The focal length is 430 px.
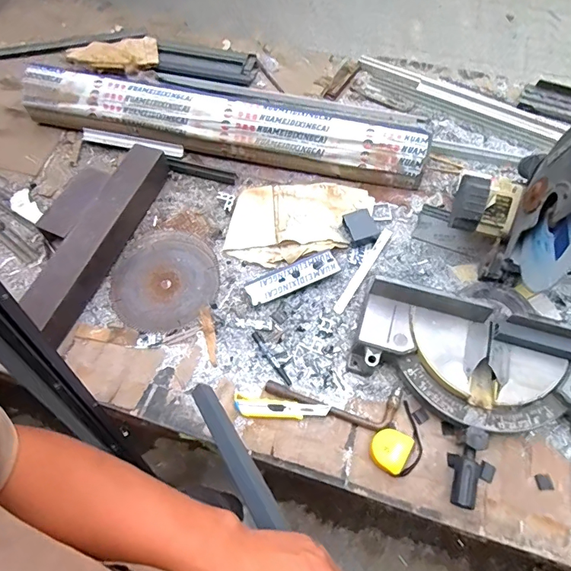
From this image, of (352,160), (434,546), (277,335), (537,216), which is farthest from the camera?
(434,546)

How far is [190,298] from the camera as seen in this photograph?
96.2 centimetres

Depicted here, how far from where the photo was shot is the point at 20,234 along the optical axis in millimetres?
1063

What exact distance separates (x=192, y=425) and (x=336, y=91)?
0.974 m

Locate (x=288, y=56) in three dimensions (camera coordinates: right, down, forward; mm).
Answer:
(10, -700, 1325)

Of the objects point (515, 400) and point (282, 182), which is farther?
point (282, 182)

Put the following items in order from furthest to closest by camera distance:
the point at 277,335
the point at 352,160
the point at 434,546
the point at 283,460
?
the point at 434,546, the point at 352,160, the point at 277,335, the point at 283,460

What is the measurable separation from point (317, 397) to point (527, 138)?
88.8 cm

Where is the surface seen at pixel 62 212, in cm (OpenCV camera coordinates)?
(-50.8, -16.5, 98.4)

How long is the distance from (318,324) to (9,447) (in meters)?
0.647

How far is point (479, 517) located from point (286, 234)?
0.677 m

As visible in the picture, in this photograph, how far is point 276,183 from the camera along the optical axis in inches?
43.65

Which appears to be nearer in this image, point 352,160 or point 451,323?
point 451,323

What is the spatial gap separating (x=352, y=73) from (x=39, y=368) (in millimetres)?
1114

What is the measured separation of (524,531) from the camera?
731 mm

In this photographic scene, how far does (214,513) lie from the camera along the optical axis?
399 millimetres

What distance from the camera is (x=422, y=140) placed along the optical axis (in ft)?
3.368

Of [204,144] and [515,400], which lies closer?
[515,400]

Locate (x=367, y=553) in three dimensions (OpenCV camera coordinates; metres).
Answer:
(0.250, 0.820, 1.324)

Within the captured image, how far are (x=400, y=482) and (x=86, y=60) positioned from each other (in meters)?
1.404

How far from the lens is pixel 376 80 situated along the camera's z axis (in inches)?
49.44

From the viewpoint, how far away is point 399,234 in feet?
3.343

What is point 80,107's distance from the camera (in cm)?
111.4
